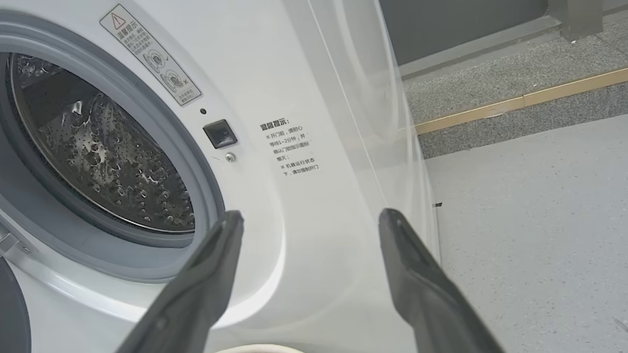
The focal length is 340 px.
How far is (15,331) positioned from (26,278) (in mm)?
87

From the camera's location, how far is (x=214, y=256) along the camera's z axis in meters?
0.089

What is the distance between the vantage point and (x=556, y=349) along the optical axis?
19.98 inches

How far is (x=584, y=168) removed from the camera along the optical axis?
789mm

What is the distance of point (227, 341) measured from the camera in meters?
0.483

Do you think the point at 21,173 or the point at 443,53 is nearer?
the point at 21,173

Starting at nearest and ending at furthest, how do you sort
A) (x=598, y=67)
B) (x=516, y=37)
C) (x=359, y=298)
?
(x=359, y=298) < (x=598, y=67) < (x=516, y=37)

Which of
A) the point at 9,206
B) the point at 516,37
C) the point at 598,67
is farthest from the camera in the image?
the point at 516,37

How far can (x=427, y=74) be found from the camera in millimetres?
1269

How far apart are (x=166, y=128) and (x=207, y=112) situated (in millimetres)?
46

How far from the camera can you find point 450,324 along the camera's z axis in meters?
0.068

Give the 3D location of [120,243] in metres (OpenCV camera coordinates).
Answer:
(-0.304, 0.105, 0.525)

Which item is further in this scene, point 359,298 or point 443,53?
point 443,53

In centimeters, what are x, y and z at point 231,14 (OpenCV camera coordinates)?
(-5.3, -10.3, 22.2)

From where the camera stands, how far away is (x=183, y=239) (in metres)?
0.520

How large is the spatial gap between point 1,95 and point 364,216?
48.9 centimetres

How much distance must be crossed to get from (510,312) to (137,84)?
2.165 feet

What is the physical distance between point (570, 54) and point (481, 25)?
11.64 inches

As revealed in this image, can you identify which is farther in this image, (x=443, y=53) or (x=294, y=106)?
(x=443, y=53)

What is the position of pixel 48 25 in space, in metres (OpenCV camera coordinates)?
(-0.216, -0.123, 0.276)

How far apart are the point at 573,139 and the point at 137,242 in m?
1.037

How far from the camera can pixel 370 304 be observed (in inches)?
14.43

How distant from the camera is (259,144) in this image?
27.3 centimetres
